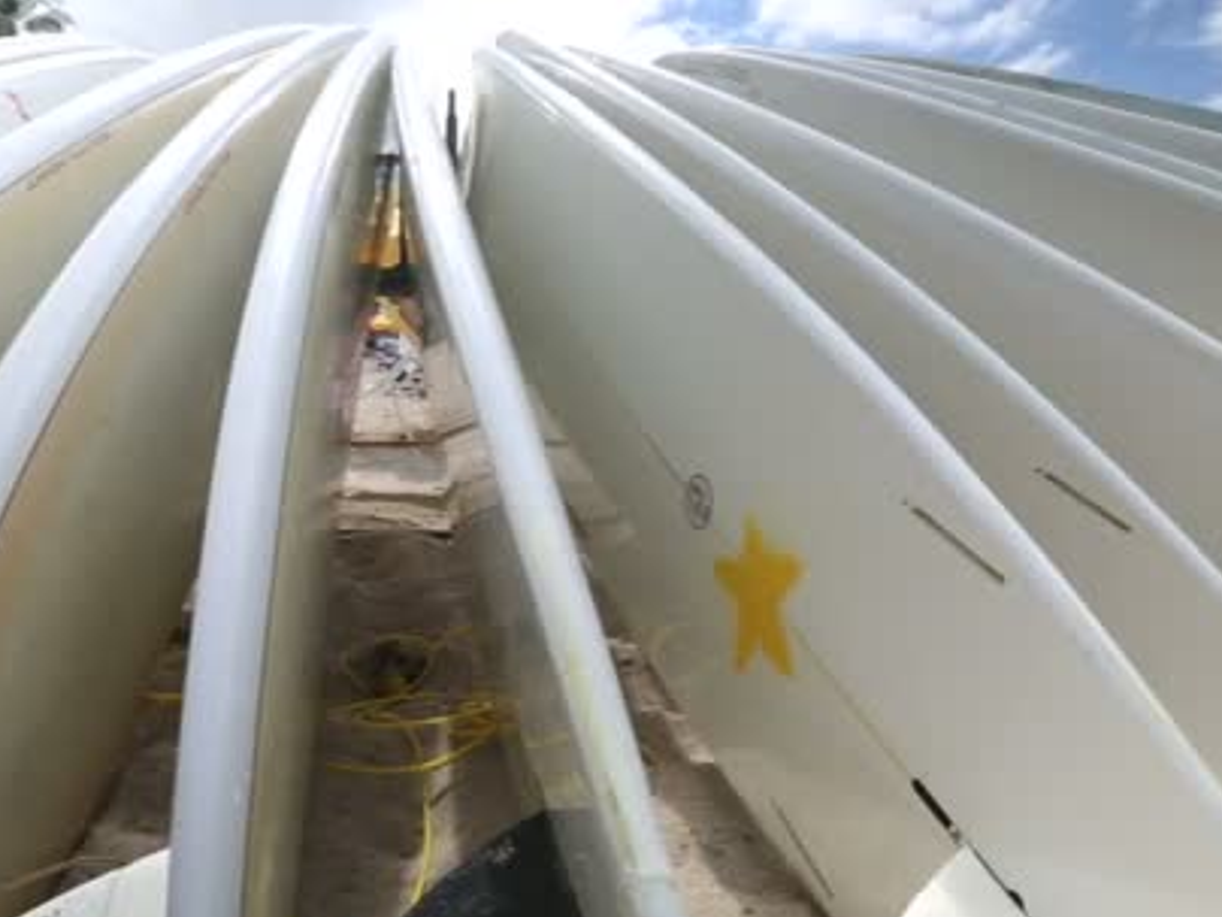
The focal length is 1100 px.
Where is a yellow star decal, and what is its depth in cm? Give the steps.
Position in the image: (760, 597)
Edge pixels: (751, 519), (778, 670)
Size in pixels = √((778 − 751)² + (670 − 519)²) = 153 px
Real size ≈ 14.0 cm
Depth = focal length × real size / size in pixels = 1100 × 14.0 / 153 = 100.7 cm
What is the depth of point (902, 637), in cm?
86.0
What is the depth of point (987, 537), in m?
0.791
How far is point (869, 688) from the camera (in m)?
0.896
